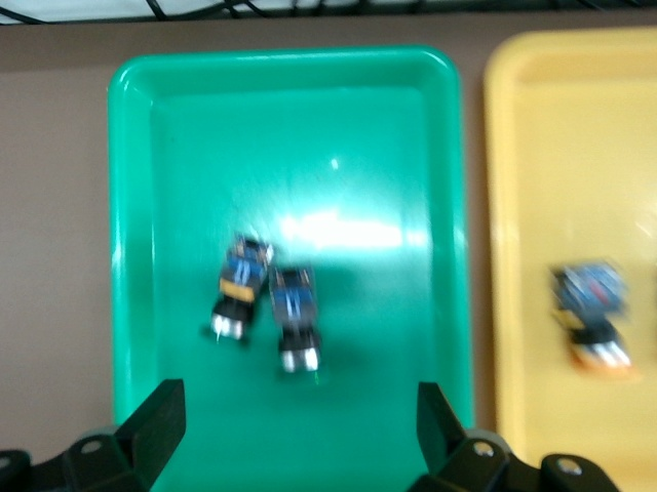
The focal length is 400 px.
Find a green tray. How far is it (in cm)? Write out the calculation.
Location: (185, 154)
Edge pixels: (112, 276), (467, 267)
Size in pixels = √((467 − 112)² + (276 − 267)²) = 355 px
Actual size ≈ 25.2 cm
Distance from the camera = focal length × actual size ÷ size in pixels = 400 × 25.2 ÷ 355 = 28.4 cm
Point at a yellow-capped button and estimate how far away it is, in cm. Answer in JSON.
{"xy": [589, 326], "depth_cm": 28.0}
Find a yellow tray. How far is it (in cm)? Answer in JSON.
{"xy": [574, 154], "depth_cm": 30.3}
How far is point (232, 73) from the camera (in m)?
0.287
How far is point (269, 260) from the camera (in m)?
0.299
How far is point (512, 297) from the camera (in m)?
0.279
